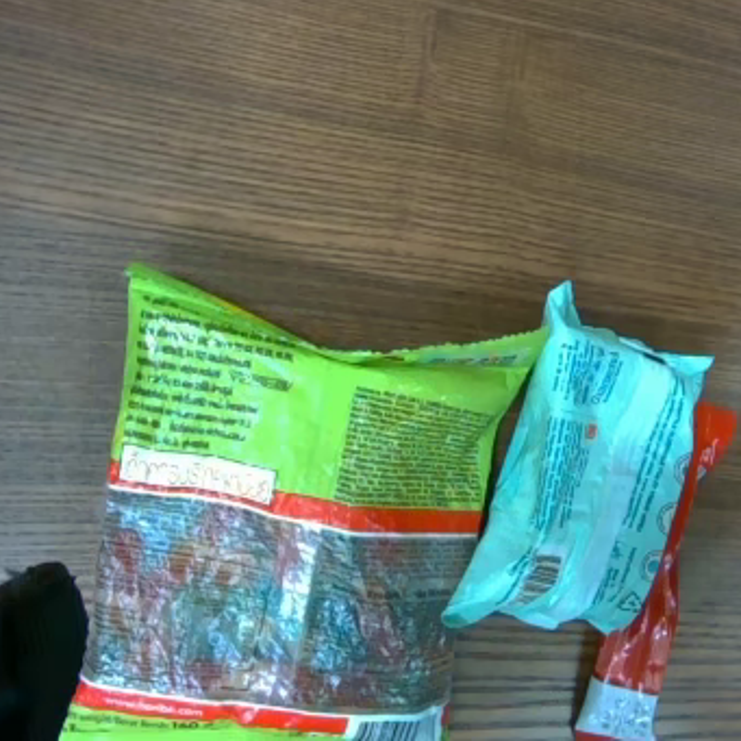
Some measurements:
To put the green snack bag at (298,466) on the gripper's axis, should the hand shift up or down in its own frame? To aim directly at the green snack bag at (298,466), the end effector must shift, in its own frame, down.
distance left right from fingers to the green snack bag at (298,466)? The lateral shift required before the jaws line up with the green snack bag at (298,466) is 5 centimeters to the left.
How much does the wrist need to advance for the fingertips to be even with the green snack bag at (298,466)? The forward distance from the fingertips along the gripper's axis to the green snack bag at (298,466) is 12 centimeters.
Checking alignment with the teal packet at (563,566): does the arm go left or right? To grasp the teal packet at (563,566), the jaws have to slide right.
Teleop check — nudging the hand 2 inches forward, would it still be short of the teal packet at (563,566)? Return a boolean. True
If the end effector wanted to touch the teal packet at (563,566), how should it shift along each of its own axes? The hand-frame displacement from the fingertips to the teal packet at (563,566) is 4 centimeters to the right, 10 centimeters down and 12 centimeters forward.
